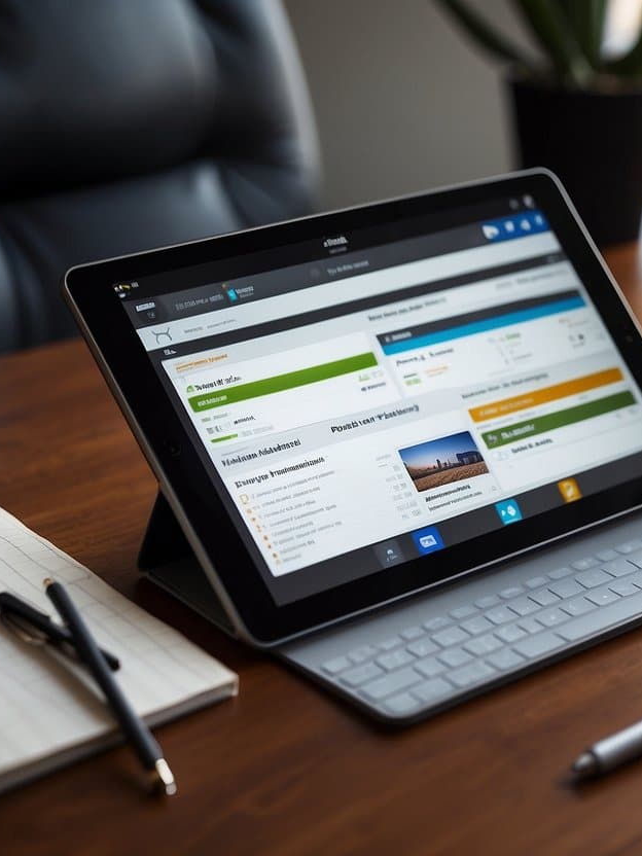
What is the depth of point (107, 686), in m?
0.626
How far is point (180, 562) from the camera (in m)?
0.773
